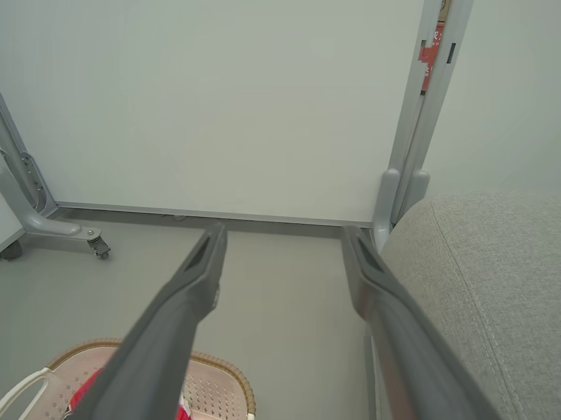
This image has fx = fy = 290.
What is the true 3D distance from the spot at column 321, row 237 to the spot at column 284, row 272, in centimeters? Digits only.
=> 17.2
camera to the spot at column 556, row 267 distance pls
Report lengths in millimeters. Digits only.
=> 254
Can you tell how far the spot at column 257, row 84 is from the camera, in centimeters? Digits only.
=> 60.0
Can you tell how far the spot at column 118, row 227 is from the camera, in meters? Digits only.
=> 0.860
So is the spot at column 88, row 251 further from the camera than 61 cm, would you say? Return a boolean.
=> True
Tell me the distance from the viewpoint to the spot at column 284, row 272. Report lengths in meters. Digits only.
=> 0.713
